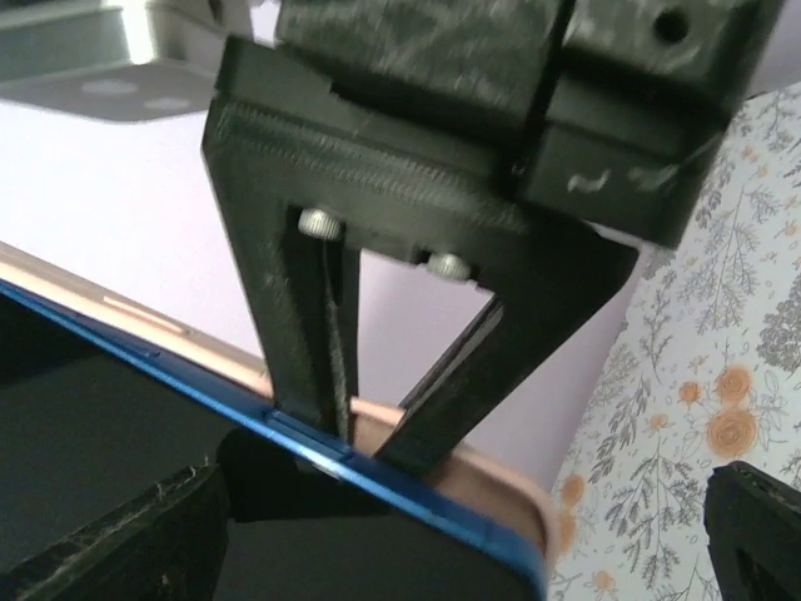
| sideways and up-down TCP shift to the slim blue-edged phone @ (63, 422) (millimeters) | left: 79, up: 5 |
| gripper approach offset of the slim blue-edged phone @ (63, 422) (millimeters) | 13 |
